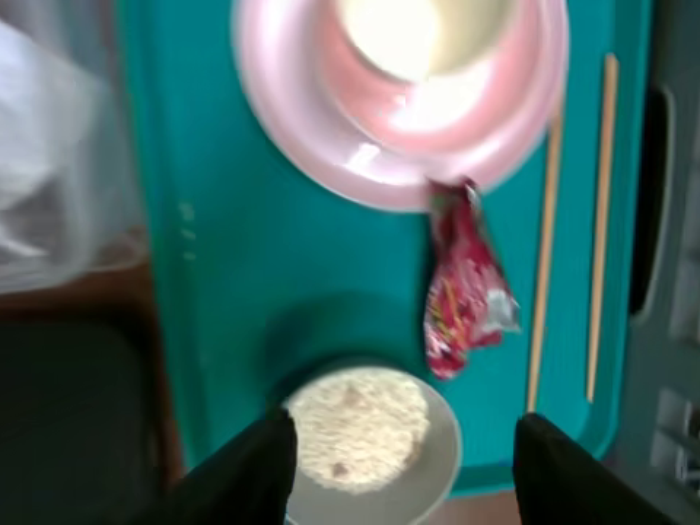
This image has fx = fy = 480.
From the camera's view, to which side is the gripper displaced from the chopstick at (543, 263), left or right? left
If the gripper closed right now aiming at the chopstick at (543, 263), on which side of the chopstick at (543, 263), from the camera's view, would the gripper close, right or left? left
